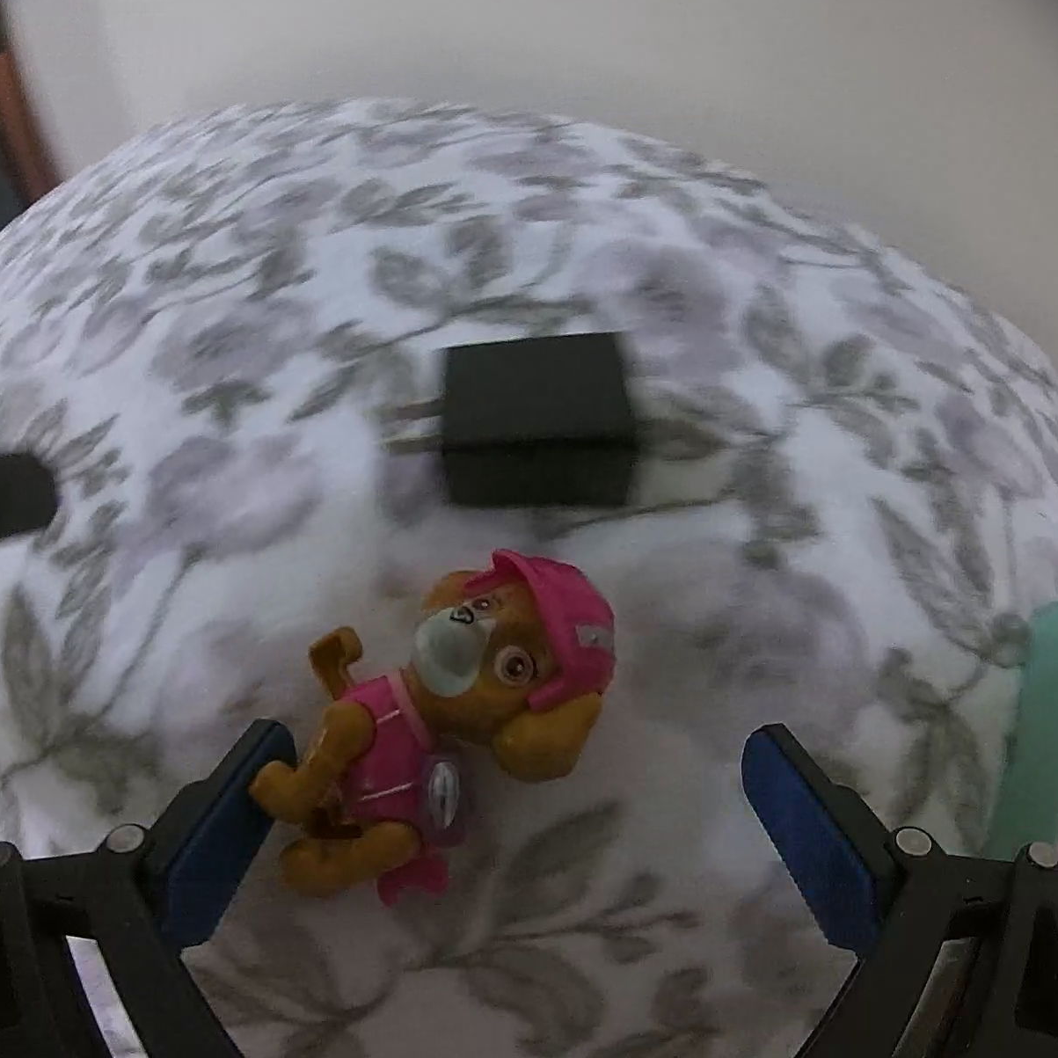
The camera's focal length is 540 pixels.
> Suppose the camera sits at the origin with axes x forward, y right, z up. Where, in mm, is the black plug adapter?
(124, 5, 35)
